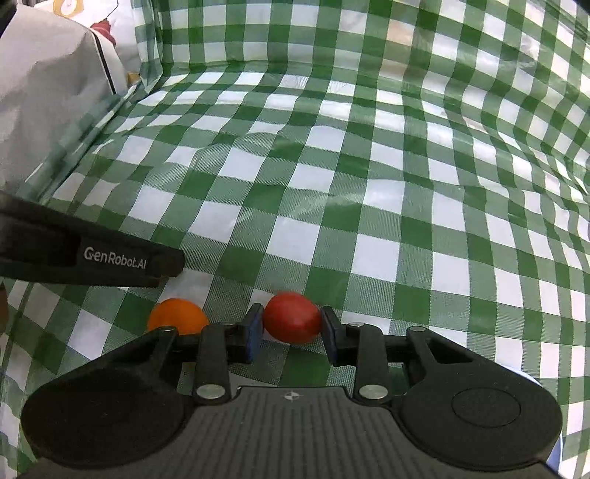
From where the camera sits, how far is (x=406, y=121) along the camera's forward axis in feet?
0.882

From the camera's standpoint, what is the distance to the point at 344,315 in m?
0.174

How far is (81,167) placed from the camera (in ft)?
0.724

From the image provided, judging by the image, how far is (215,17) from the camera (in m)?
0.270

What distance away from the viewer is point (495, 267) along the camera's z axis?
18.4 cm

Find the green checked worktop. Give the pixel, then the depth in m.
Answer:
[332, 177], 0.226 m

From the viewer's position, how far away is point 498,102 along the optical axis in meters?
0.267

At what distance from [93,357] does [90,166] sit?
0.193 metres

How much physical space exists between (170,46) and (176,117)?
0.544ft

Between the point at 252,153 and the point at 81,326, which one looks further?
the point at 252,153

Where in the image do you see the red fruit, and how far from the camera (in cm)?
[292, 317], 13.2 cm

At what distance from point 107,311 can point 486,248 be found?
30.3cm

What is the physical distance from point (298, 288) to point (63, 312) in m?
0.185

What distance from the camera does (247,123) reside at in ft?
0.865

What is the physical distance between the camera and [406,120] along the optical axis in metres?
0.270

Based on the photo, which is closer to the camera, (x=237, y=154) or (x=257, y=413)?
(x=257, y=413)

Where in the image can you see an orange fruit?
(178, 315)

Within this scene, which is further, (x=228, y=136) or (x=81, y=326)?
(x=228, y=136)

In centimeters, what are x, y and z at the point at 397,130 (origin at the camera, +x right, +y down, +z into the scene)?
(11.2, -12.5, 26.3)

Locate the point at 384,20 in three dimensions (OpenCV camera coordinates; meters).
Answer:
(0.113, -0.281, 0.241)
